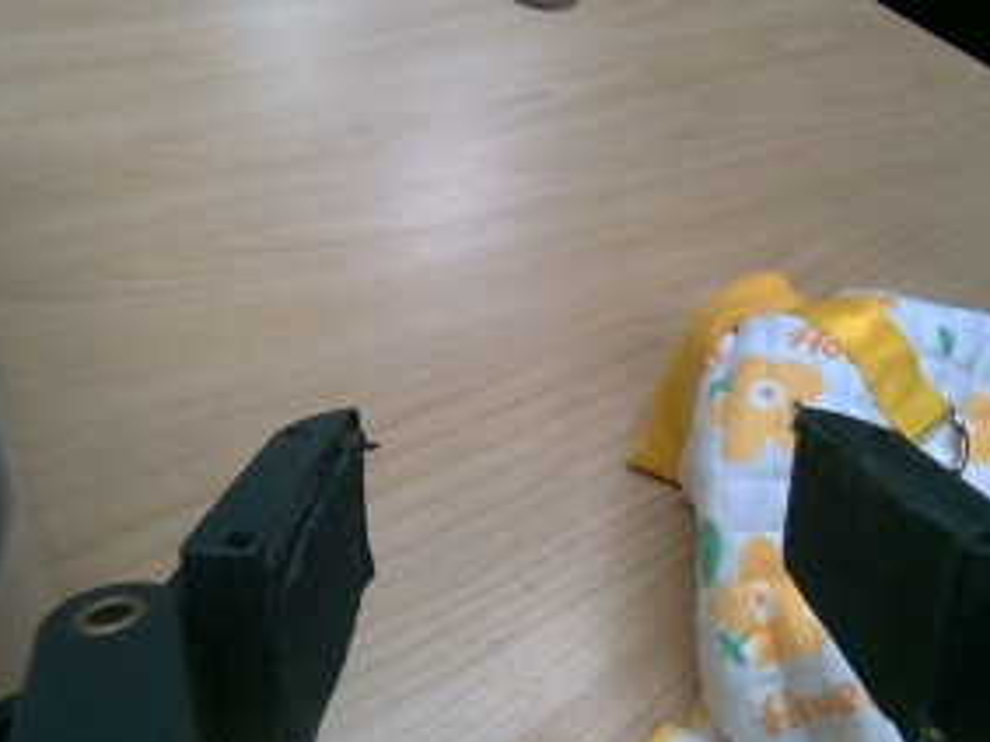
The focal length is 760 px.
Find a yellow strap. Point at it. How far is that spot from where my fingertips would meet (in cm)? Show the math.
Where the fingertips would meet: at (565, 470), depth ≈ 11.4 cm
Yellow strap: at (851, 320), depth ≈ 19.9 cm
Forward = object depth - fingertip depth = 19.9 - 11.4 = 8.5 cm
Right of the fingertips ≈ 8.3 cm
Down from the fingertips ≈ -3.4 cm
Distance = sqrt(forward^2 + right^2 + down^2) = sqrt(8.5^2 + 8.3^2 + (-3.4)^2) = 12.4 cm
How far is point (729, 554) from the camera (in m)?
0.17
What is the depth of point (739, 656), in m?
0.17
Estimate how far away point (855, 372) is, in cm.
19.3
